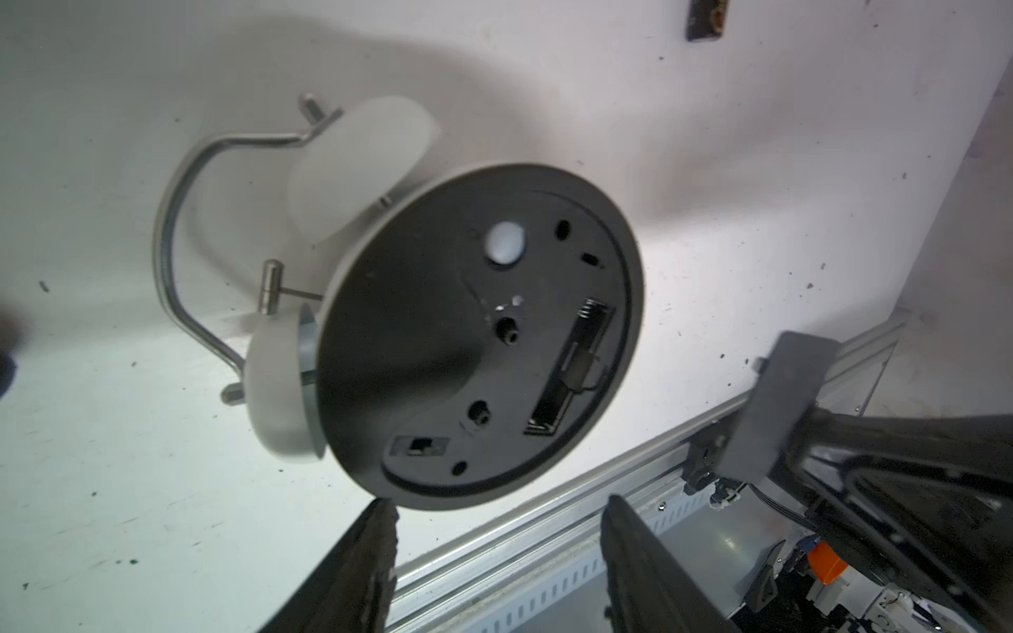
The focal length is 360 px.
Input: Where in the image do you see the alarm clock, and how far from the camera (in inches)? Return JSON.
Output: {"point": [476, 339], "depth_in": 4.4}
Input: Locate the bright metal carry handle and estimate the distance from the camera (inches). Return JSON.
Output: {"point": [164, 230], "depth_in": 4.3}
